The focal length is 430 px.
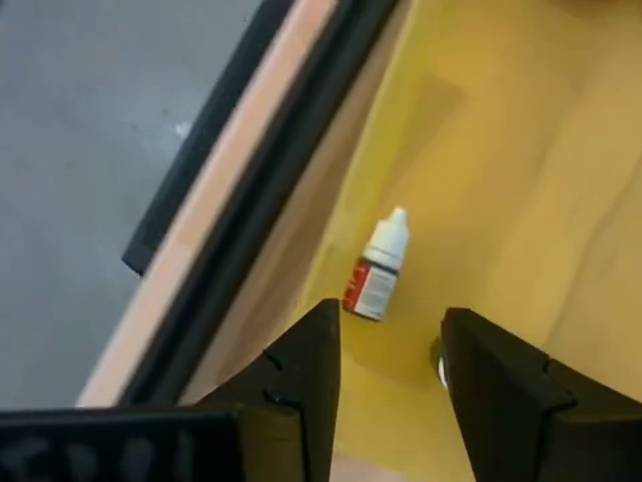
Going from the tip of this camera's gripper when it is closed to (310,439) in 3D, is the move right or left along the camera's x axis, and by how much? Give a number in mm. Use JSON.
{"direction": "left", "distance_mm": 21}

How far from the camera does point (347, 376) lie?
194mm

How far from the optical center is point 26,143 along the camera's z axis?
1.179 m

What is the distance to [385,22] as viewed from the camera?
189 mm

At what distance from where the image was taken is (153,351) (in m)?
0.191

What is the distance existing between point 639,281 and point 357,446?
0.146 m

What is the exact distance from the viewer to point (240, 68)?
21.54 inches

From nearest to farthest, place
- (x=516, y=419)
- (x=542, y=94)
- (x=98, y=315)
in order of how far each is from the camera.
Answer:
1. (x=516, y=419)
2. (x=542, y=94)
3. (x=98, y=315)

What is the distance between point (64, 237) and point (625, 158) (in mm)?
1252

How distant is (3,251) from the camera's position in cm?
118.1

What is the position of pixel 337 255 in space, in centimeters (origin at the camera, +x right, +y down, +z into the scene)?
(0.8, 0.6, 19.6)

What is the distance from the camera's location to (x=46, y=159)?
116.9 centimetres

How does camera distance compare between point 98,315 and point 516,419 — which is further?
point 98,315

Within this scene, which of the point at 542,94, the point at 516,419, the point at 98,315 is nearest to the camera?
the point at 516,419

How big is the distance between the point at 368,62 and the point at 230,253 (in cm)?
10.4

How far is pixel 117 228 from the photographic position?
1.134 m

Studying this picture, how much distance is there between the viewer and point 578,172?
0.608ft

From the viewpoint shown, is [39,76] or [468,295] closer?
[468,295]

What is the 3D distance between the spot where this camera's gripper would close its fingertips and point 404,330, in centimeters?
8.9

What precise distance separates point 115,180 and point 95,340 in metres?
0.409

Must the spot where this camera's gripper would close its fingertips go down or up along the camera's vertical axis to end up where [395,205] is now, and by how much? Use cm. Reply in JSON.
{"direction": "up", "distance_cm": 3.6}

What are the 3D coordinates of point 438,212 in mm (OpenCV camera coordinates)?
(53, -13, 193)

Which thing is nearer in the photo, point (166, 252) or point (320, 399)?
point (320, 399)

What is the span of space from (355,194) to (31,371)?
127.8 centimetres

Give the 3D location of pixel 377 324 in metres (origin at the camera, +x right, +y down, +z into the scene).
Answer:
(0.026, 0.038, 0.194)

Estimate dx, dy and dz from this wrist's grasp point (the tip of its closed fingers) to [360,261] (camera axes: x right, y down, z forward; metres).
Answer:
(-0.002, -0.011, 0.074)

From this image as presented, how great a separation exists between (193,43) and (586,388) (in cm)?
122.8
